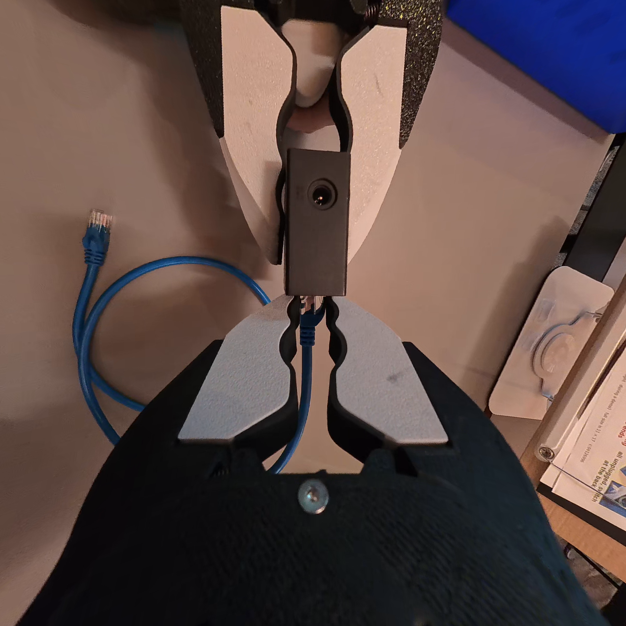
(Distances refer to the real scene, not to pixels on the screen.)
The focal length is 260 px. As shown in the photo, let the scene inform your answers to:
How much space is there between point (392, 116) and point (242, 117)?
0.061m

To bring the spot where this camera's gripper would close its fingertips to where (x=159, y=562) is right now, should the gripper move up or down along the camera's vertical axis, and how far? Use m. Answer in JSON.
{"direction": "down", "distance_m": 0.048}

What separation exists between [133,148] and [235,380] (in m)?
0.204

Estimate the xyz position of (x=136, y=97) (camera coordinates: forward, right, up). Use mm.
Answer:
(181, -121, 148)

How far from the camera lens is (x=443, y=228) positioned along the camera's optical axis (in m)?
0.282

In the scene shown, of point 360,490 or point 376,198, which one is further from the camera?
point 376,198

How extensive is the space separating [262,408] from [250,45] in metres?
0.128

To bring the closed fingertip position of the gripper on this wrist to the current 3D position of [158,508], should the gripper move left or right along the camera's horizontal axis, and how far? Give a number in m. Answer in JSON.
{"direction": "left", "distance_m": 0.029}

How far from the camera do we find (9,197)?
0.175 m

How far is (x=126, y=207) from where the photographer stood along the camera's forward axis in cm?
19.6

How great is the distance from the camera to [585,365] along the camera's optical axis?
0.851 ft

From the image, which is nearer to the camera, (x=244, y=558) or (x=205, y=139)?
(x=244, y=558)

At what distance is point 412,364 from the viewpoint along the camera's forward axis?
0.085m

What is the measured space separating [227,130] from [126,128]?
0.449ft

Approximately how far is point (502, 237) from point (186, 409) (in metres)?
0.369

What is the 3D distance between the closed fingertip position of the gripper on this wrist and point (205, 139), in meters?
0.157

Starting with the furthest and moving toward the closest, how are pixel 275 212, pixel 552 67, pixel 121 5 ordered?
pixel 552 67 > pixel 121 5 > pixel 275 212

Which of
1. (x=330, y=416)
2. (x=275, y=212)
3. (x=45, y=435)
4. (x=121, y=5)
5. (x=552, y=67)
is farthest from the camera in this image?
(x=552, y=67)

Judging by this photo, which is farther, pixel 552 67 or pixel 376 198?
pixel 552 67

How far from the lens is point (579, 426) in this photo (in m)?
0.260

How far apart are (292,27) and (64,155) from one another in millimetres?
173

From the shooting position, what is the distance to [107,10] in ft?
0.541

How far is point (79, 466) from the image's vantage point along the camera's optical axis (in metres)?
0.236

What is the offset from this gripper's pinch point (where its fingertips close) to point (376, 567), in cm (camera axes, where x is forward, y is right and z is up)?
(-10.3, 1.0, -4.8)

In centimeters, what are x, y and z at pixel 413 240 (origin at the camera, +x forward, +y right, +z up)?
(27.5, 10.5, 7.6)

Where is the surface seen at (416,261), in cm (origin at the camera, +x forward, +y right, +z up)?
(28.4, 11.2, 5.5)

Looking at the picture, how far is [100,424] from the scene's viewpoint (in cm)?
22.1
